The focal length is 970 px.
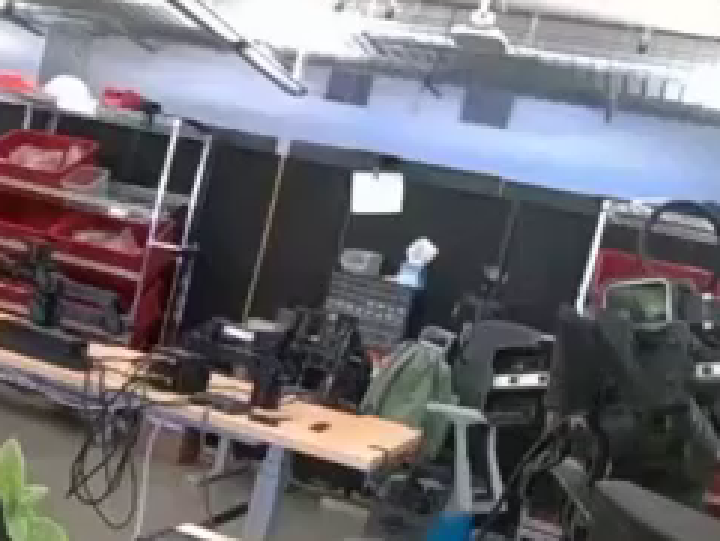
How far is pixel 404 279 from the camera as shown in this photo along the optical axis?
4.696m

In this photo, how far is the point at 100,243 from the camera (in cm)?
460.0

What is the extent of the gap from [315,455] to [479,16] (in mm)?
3360

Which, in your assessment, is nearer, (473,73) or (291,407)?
(291,407)

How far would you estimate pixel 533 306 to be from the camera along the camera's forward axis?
4.547 m

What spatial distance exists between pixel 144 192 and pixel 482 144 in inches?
66.92

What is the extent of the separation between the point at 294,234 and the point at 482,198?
91.4 centimetres

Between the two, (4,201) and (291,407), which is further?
(4,201)

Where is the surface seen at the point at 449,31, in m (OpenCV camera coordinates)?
(0.415, -1.166, 5.010)

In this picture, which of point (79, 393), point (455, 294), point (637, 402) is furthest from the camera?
point (455, 294)

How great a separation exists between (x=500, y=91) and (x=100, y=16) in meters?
2.165

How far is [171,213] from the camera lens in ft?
15.795

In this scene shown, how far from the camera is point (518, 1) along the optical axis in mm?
4633

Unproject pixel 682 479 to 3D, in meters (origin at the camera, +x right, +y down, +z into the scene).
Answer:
(0.195, 0.129, 0.615)

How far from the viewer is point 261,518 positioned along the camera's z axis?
2.345 metres

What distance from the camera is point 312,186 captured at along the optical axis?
489.7cm

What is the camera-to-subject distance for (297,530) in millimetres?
3488

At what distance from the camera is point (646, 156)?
4908 millimetres

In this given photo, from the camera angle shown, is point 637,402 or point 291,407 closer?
point 637,402

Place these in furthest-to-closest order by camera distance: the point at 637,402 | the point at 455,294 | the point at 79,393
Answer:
the point at 455,294, the point at 79,393, the point at 637,402

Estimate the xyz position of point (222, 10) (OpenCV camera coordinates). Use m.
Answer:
(-0.742, -1.363, 5.195)

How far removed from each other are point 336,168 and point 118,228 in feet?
3.680

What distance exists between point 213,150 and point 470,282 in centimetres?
146.7
